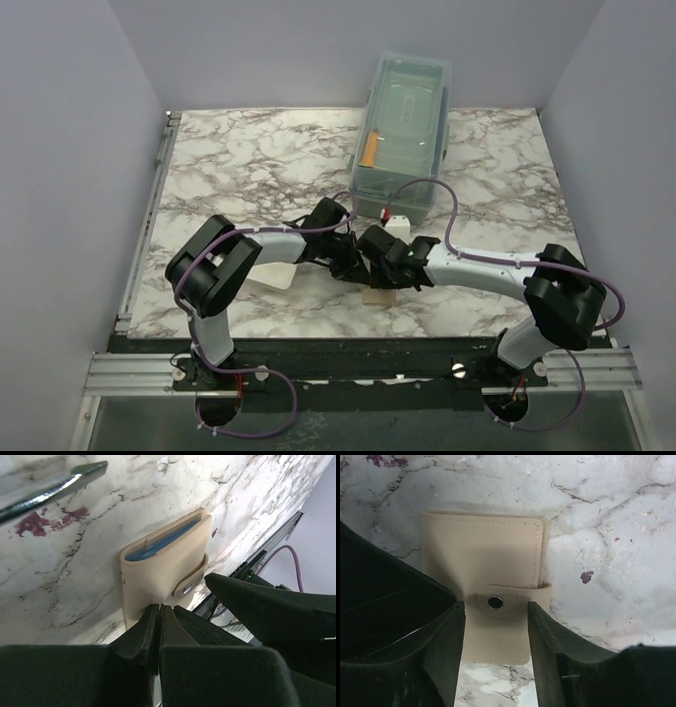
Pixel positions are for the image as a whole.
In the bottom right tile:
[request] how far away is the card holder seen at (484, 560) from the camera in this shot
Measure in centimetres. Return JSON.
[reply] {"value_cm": 14.9}
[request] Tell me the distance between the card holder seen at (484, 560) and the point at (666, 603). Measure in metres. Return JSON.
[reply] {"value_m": 0.128}
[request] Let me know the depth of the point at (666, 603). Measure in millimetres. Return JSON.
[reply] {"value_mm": 167}
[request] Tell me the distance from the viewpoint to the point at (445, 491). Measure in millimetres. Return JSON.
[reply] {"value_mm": 147}
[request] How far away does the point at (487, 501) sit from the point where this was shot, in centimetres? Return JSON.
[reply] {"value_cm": 14.8}
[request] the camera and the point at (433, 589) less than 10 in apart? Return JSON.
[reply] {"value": true}
